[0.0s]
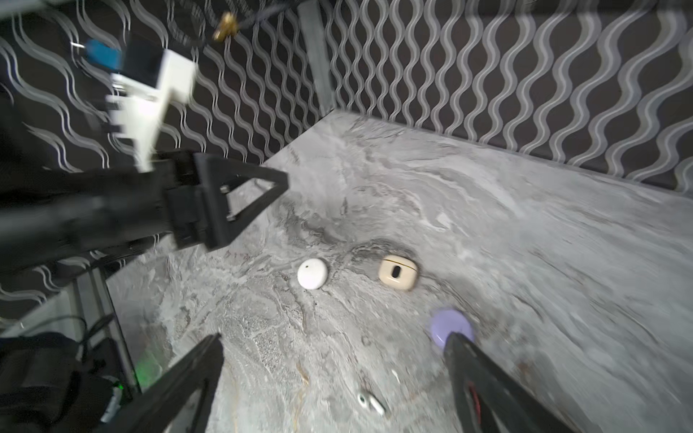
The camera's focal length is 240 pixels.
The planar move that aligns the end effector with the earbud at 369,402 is 1.7 inches to the right and 8.8 inches down.
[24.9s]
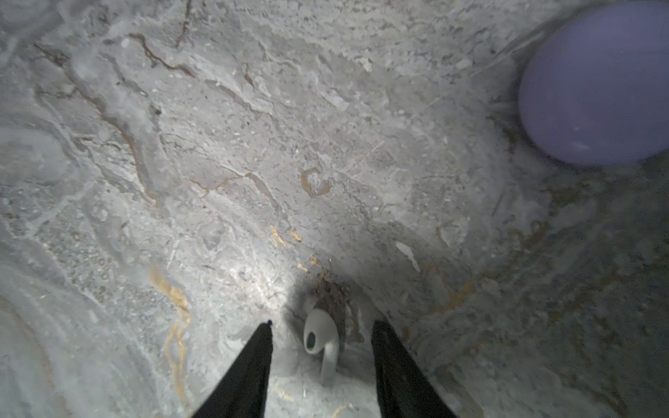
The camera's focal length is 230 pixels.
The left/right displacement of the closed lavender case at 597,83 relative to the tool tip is 3.5 inches to the right.
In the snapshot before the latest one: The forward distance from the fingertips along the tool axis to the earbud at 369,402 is 3.6 inches.
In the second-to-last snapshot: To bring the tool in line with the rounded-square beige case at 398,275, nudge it right.
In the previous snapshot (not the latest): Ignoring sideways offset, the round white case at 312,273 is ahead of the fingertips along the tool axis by 9.4 inches.
